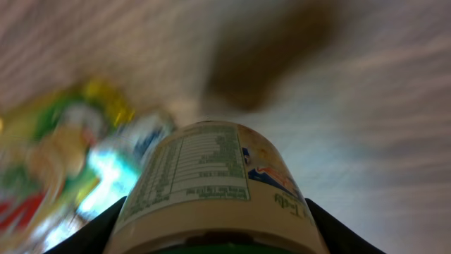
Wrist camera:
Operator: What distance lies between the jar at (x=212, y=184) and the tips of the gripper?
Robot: 0.036m away.
